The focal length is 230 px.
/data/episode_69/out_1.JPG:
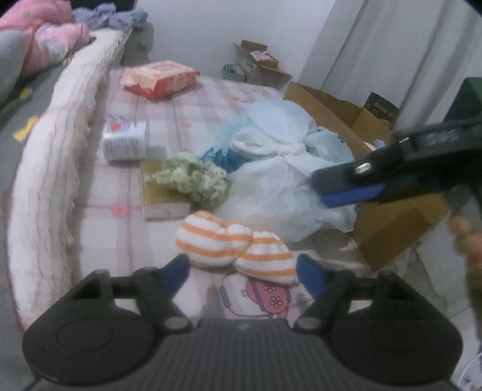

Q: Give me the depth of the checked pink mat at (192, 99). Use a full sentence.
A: The distance between the lens and the checked pink mat at (192, 99) is 465 millimeters.
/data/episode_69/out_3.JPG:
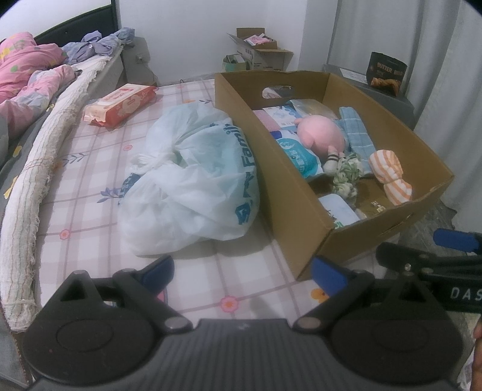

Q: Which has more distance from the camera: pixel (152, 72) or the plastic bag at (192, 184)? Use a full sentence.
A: Of the plastic bag at (192, 184) and pixel (152, 72), the one with the larger depth is pixel (152, 72).
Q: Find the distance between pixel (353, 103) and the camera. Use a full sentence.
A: From the lens, pixel (353, 103) is about 400 millimeters away.
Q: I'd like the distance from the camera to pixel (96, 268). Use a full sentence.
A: The distance between the lens and pixel (96, 268) is 246 millimeters.
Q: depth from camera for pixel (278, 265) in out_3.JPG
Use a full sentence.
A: Measured from the camera, pixel (278, 265) in out_3.JPG is 266 millimeters away.
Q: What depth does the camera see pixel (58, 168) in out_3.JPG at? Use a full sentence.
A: The z-distance from the camera to pixel (58, 168) in out_3.JPG is 354 millimeters.
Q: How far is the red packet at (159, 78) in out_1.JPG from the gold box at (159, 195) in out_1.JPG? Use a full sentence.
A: The distance of the red packet at (159, 78) in out_1.JPG from the gold box at (159, 195) in out_1.JPG is about 313 millimeters.
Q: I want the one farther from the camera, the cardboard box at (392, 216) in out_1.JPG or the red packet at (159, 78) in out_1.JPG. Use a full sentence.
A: Of the two, the cardboard box at (392, 216) in out_1.JPG and the red packet at (159, 78) in out_1.JPG, the farther is the red packet.
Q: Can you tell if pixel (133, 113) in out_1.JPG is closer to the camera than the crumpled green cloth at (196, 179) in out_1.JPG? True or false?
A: False.
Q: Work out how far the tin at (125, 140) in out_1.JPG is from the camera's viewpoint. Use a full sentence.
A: The distance between the lens and the tin at (125, 140) in out_1.JPG is 241 millimeters.
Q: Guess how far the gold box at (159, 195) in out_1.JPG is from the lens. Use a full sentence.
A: The scene depth at the gold box at (159, 195) in out_1.JPG is 223 millimeters.
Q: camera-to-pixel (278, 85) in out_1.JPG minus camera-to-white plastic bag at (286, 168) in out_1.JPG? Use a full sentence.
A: The difference in camera distance, pixel (278, 85) in out_1.JPG minus the white plastic bag at (286, 168) in out_1.JPG, is 1465 millimeters.
